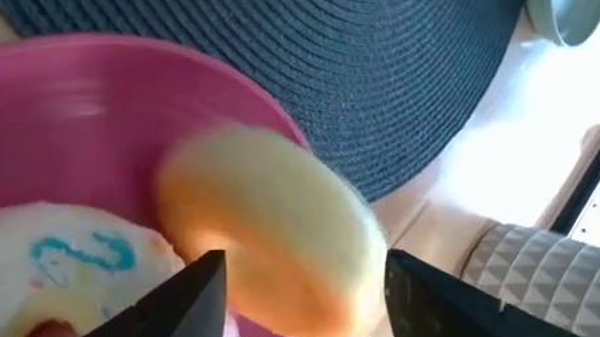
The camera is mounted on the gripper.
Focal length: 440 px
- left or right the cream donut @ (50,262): Left
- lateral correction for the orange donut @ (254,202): Left
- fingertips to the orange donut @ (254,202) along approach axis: 1.9 cm
